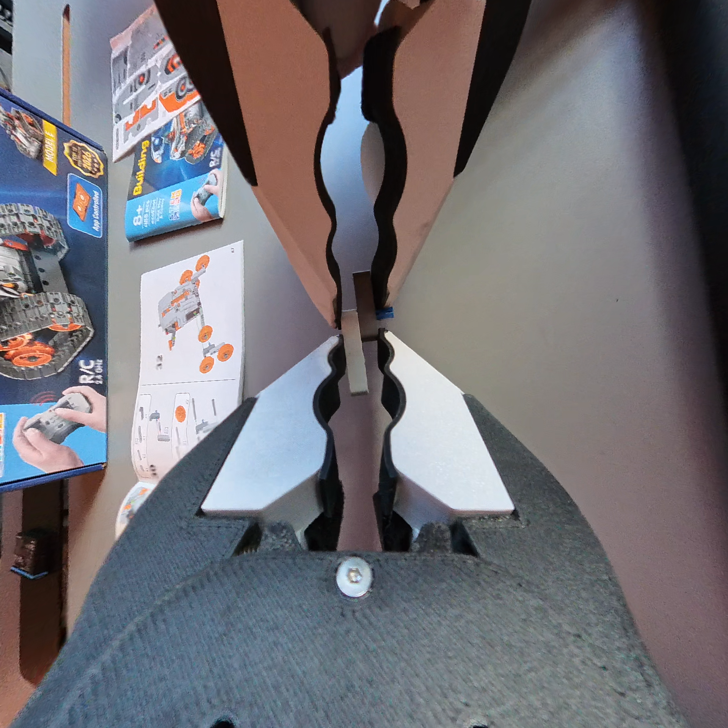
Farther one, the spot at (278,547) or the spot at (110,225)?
It would be the spot at (110,225).
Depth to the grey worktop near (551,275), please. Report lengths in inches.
It's about 5.4 in away.
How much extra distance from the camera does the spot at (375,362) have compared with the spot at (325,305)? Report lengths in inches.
1.8 in more distance.
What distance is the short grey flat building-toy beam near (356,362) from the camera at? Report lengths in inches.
Maybe 5.2 in.
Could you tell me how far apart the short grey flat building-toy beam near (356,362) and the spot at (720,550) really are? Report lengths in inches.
They're about 5.9 in apart.
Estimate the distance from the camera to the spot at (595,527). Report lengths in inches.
The spot at (595,527) sits about 4.9 in away.
